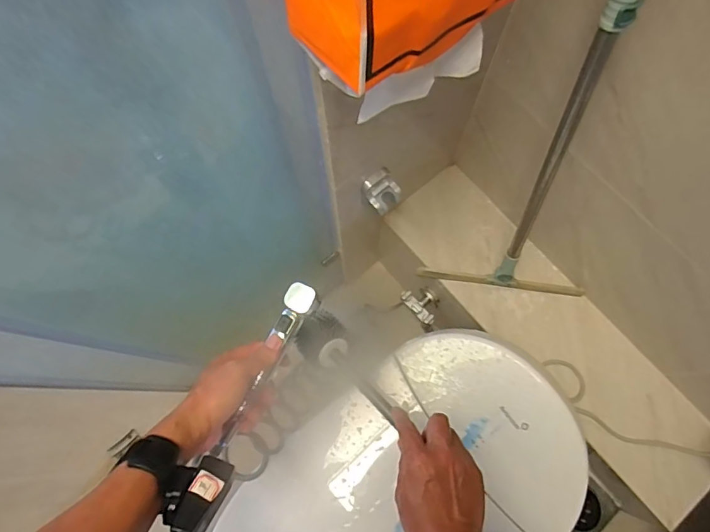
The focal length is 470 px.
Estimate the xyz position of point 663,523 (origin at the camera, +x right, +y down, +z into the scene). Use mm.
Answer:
(553, 460, 813)

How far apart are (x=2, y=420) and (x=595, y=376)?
143.7 cm

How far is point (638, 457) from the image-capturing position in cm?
85.2

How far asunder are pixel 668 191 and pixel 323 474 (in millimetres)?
635

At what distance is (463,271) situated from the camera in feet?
3.10

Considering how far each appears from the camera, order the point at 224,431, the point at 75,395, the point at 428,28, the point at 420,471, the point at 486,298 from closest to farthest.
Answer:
the point at 428,28 < the point at 420,471 < the point at 224,431 < the point at 486,298 < the point at 75,395

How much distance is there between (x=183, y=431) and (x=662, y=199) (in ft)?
2.14

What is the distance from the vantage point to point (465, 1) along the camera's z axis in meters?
0.33

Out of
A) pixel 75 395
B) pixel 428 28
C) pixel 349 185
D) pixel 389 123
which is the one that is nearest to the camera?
pixel 428 28

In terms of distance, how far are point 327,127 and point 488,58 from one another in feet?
1.10

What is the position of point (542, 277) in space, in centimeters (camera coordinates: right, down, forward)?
(38.0, 2.3, 92.8)

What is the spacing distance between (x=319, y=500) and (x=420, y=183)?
0.62m

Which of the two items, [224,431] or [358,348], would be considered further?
[358,348]

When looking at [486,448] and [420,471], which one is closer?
[420,471]

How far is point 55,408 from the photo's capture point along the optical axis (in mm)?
1280

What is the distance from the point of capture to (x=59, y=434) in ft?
4.24

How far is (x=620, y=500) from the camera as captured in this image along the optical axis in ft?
3.11

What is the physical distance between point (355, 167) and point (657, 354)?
0.66m

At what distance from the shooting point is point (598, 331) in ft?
2.95

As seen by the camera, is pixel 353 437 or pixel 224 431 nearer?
pixel 224 431

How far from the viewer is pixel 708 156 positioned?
530 millimetres

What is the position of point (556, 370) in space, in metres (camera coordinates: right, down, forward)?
(0.381, 0.198, 0.867)

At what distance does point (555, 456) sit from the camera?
26.82 inches
